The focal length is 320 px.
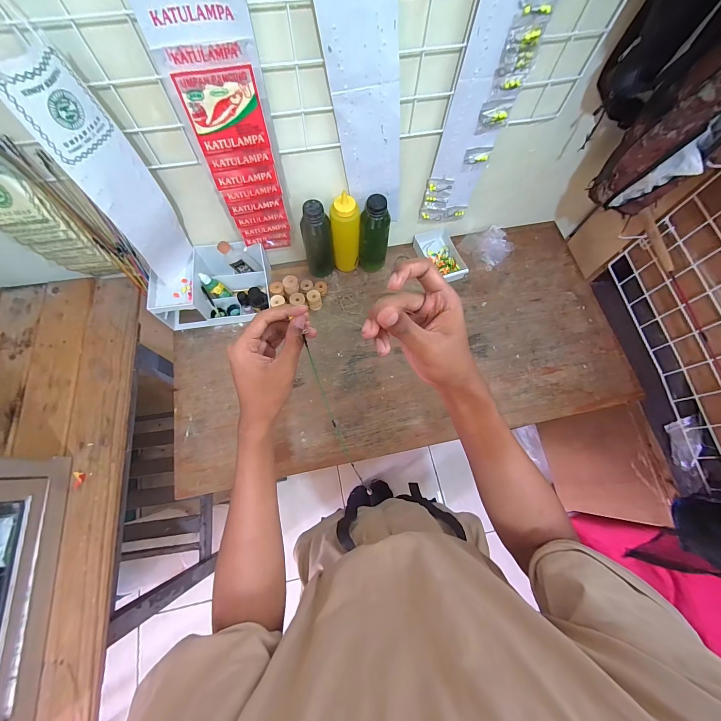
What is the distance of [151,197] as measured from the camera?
0.506m

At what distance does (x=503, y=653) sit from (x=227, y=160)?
0.660 meters

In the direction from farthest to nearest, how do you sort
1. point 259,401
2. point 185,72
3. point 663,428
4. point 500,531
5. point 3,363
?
point 663,428 → point 3,363 → point 185,72 → point 500,531 → point 259,401

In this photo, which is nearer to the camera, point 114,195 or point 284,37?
point 284,37

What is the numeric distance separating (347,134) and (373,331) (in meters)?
0.432

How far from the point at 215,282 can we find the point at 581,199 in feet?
2.918

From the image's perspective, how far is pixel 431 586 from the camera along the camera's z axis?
11.85 inches

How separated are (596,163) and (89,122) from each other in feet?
2.913

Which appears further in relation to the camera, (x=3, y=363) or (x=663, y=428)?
(x=663, y=428)

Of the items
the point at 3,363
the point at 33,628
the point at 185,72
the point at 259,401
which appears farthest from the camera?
the point at 3,363

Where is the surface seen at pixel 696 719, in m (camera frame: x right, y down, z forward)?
(0.181, 0.194, 0.172)

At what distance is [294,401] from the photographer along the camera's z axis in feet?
2.227

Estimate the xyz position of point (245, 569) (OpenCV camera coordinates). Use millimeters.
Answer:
(-114, 208, 317)

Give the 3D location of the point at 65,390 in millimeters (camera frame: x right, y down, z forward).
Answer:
(-543, 56, 588)

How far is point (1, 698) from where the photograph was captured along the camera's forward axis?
400mm

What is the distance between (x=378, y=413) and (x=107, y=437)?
49.5 centimetres

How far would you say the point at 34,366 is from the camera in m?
0.602

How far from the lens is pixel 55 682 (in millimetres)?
448

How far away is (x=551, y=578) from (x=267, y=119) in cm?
64.9

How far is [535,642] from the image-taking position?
0.746ft

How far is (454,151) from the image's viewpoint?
577mm

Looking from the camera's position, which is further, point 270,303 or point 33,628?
point 270,303

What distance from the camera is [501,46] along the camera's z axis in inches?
17.03
